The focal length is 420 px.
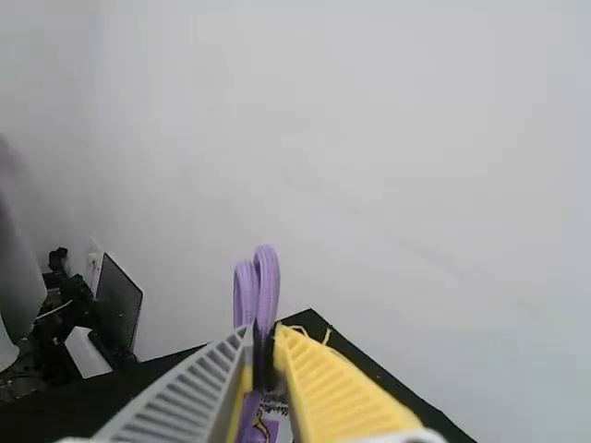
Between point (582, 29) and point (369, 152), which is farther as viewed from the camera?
point (369, 152)

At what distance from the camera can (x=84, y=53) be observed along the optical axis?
4.234ft

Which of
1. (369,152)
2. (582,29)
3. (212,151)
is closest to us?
(582,29)

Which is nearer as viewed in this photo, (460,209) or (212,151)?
(460,209)

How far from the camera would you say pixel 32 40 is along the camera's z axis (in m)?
1.338

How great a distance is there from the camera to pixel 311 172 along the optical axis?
2.525 ft

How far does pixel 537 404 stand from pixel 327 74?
1.881ft

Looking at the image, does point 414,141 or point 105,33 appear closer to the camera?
point 414,141

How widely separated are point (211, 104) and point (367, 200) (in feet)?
1.509

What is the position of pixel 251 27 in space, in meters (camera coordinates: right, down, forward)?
(-0.068, -0.384, 0.845)

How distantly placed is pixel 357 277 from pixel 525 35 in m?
0.418

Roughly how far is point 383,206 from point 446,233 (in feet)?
0.362

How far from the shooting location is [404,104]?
2.029 ft

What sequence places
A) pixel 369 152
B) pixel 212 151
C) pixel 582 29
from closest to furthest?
pixel 582 29
pixel 369 152
pixel 212 151

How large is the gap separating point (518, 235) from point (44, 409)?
0.608 m

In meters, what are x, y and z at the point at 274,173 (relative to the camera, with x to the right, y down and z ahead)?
(-0.022, -0.091, 0.840)

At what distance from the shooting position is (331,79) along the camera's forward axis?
2.337 ft

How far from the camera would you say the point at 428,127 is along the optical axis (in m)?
0.594

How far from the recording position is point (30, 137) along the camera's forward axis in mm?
1463

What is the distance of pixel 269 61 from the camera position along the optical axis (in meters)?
0.822

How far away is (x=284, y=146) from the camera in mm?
811

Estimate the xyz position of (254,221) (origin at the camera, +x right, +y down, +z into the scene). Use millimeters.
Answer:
(-67, 8, 893)
